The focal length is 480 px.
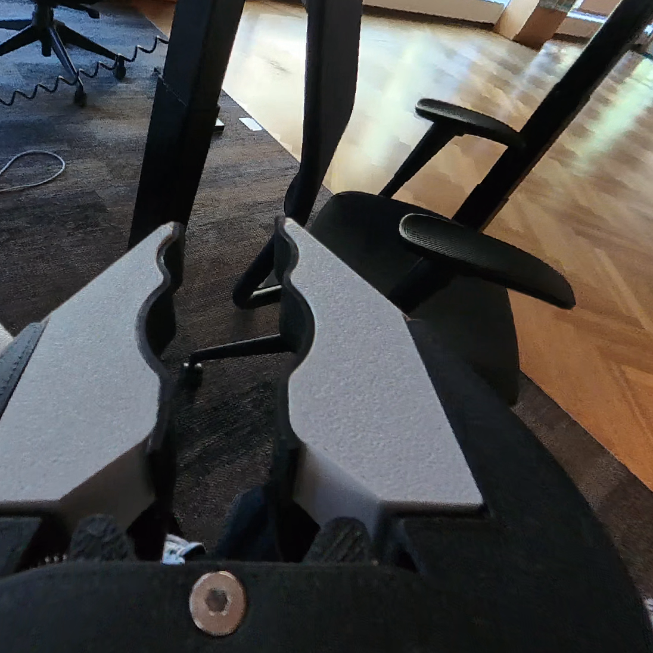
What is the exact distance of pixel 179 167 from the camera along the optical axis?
514 mm

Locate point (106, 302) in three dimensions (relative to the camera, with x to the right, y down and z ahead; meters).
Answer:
(-0.046, -0.005, 0.092)

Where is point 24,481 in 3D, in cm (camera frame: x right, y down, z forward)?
(-4.2, 2.1, 6.2)

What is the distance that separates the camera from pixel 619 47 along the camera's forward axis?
109.4 cm

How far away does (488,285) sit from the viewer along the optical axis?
1157 millimetres

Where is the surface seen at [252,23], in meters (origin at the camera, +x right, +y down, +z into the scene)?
(-0.558, -2.225, 3.199)

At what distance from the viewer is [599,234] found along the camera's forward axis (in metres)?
2.881

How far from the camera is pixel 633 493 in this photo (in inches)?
63.66

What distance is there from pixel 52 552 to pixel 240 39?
3.481 metres

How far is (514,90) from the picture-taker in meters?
4.468

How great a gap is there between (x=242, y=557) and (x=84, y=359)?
15.69 inches

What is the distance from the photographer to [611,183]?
3.563 m

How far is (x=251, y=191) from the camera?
183.4 centimetres

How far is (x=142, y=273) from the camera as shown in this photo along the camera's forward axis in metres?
0.101
